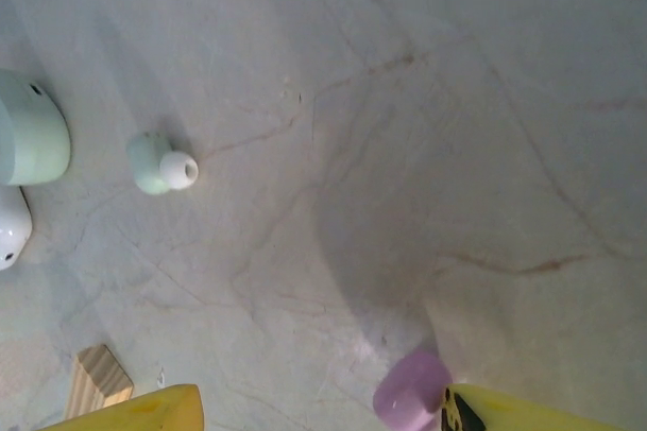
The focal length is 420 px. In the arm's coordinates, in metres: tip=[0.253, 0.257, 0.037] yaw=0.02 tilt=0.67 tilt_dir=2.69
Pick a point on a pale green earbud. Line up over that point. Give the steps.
Pale green earbud: at (162, 166)
Spot straight below the gripper: (375, 363)
Gap right in the picture: about -0.072 m
Gap up in the picture: about 0.054 m
Picture right, in the arm's axes = (cos(yaw), sin(yaw)) = (cos(0.02), sin(0.02)) = (1.000, 0.020)
Picture up, in the arm's axes = (-sin(yaw), cos(yaw)) = (-0.020, 1.000)
Move = gap right * picture right + gap up * picture up = -0.072 * (1.000, 0.020) + 0.054 * (-0.020, 1.000) = (-0.073, 0.053) m
Target = tip + move = (0.253, 0.257) + (-0.073, 0.053) = (0.180, 0.310) m
Distance to move = sqrt((-0.073)^2 + 0.053^2) = 0.090 m
Lined up before moving (within 0.02 m)? 0.090 >= 0.02, so no
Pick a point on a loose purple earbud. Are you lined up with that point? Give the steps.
Loose purple earbud: at (412, 391)
Spot straight below the gripper: (375, 363)
Gap right in the picture: about 0.015 m
Gap up in the picture: about 0.001 m
Picture right, in the arm's axes = (cos(yaw), sin(yaw)) = (cos(0.02), sin(0.02)) = (1.000, 0.020)
Picture up, in the arm's axes = (-sin(yaw), cos(yaw)) = (-0.020, 1.000)
Move = gap right * picture right + gap up * picture up = 0.015 * (1.000, 0.020) + 0.001 * (-0.020, 1.000) = (0.015, 0.001) m
Target = tip + move = (0.253, 0.257) + (0.015, 0.001) = (0.268, 0.258) m
Distance to move = sqrt(0.015^2 + 0.001^2) = 0.015 m
Lined up (within 0.02 m)? 0.015 < 0.02, so yes
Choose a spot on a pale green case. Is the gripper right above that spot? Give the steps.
Pale green case: at (17, 124)
Spot straight below the gripper: (375, 363)
Gap right in the picture: about -0.151 m
Gap up in the picture: about 0.074 m
Picture right, in the arm's axes = (cos(yaw), sin(yaw)) = (cos(0.02), sin(0.02)) = (1.000, 0.020)
Picture up, in the arm's axes = (-sin(yaw), cos(yaw)) = (-0.020, 1.000)
Move = gap right * picture right + gap up * picture up = -0.151 * (1.000, 0.020) + 0.074 * (-0.020, 1.000) = (-0.152, 0.071) m
Target = tip + move = (0.253, 0.257) + (-0.152, 0.071) = (0.101, 0.328) m
Distance to move = sqrt((-0.152)^2 + 0.071^2) = 0.168 m
Lined up (within 0.02 m)? 0.168 >= 0.02, so no
